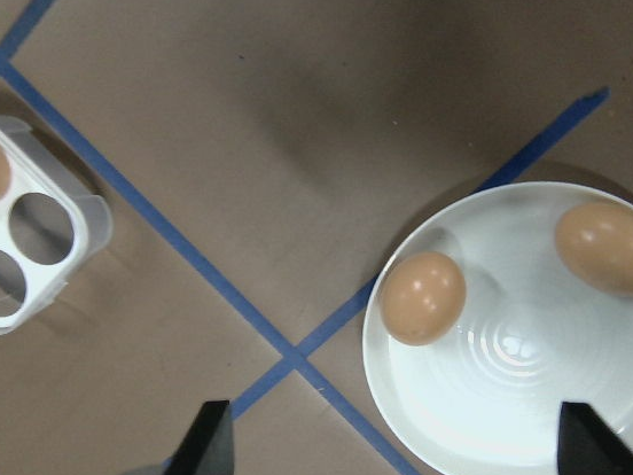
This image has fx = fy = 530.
Determine whether the spot at pixel column 530, row 250 is positioned at a distance of less than 0.7 m from the camera. Return a boolean.
true
Quick one: depth of the spot at pixel column 490, row 355? (in meters) Roughly is fine.
0.30 m
Judging from the image, how far is the spot at pixel column 420, row 384 from the spot at pixel column 295, row 211? (in meters) Roughly is fine.
0.13 m
What depth does the camera see the spot at pixel column 420, row 384 at? (in meters) Roughly is fine.
0.31 m
What's the z-distance of the spot at pixel column 250, row 360 from the camera? (in meters) Roughly is fine.
0.33 m
I'm wondering how far the spot at pixel column 530, row 250 is from the spot at pixel column 250, row 360. (in meters) Roughly is fine.
0.18 m
How far apart are the spot at pixel column 247, row 367 and the spot at pixel column 490, row 355 in real space, point to point? (in meters) Roughly is fine.
0.15 m
